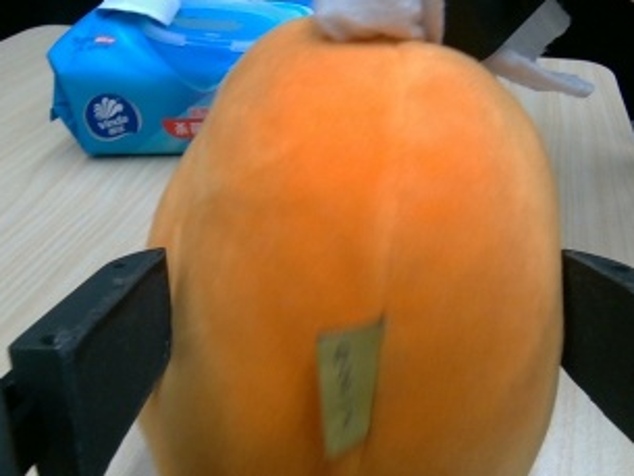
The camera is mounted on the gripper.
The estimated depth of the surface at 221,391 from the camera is 7.4cm.
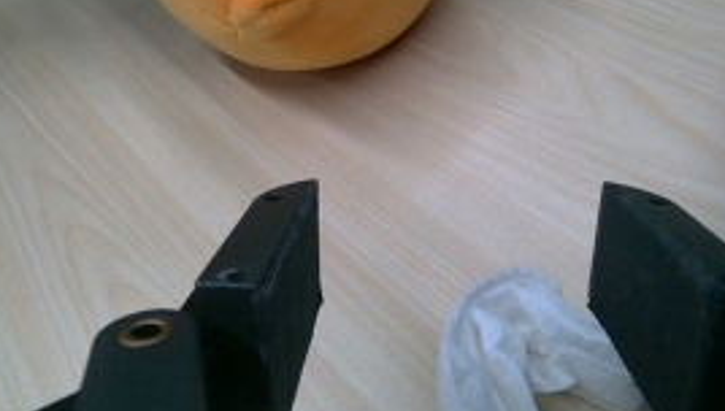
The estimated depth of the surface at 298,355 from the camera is 9.2cm.
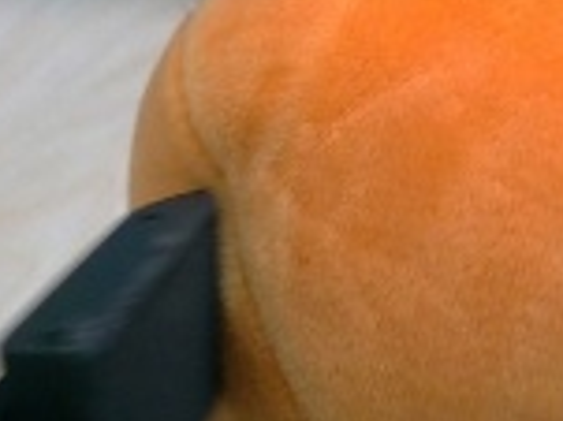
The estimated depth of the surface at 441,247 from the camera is 7.1cm.
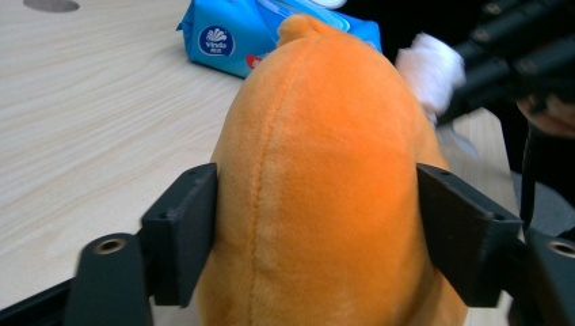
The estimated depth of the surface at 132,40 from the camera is 30.9cm.
